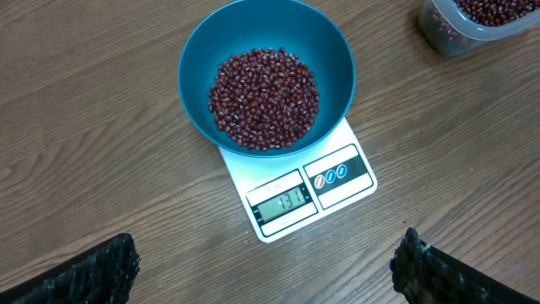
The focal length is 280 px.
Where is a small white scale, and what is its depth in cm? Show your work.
Location: (295, 187)
Edge pixels: (241, 197), (359, 146)
Apparent size = sqrt((359 - 241)**2 + (197 - 146)**2) = 129 px
Real size ~ 15.2 cm
Depth = focal length * real size / apparent size = 280 * 15.2 / 129 = 33.0 cm
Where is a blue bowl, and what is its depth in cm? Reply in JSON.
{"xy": [254, 24], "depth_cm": 30.3}
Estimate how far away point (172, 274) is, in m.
0.313
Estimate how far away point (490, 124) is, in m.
0.354
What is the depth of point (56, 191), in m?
0.336
